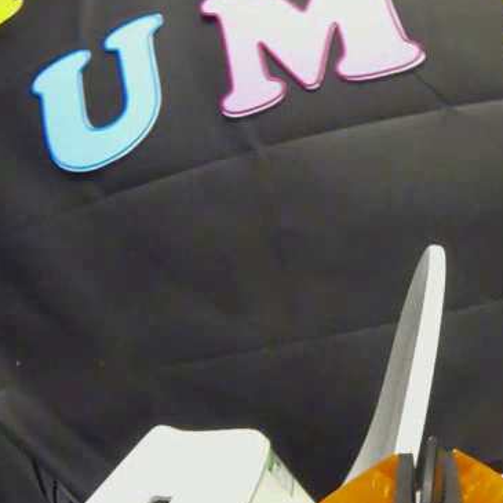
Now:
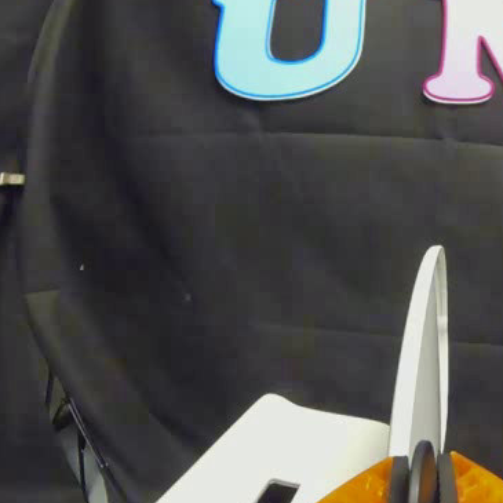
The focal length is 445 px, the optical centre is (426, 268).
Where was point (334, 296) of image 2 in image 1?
[220, 323]
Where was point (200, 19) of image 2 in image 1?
[27, 111]
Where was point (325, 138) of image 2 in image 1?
[155, 184]
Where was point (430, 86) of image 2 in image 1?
[227, 104]
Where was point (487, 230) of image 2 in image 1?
[324, 220]
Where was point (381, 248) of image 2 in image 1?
[238, 268]
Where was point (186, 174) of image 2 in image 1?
[62, 250]
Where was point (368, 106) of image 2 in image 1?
[181, 142]
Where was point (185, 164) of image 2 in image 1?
[58, 242]
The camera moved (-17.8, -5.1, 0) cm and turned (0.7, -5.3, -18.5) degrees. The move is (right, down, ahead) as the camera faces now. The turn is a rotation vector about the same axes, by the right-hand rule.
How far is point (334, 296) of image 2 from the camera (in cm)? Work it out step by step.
Same point in image 1: (220, 323)
Lens distortion: too large to triangulate
Depth by eye ≈ 85.3 cm
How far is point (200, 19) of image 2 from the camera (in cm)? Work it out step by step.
Same point in image 1: (27, 111)
Lens distortion: too large to triangulate
Depth by eye ≈ 66.4 cm
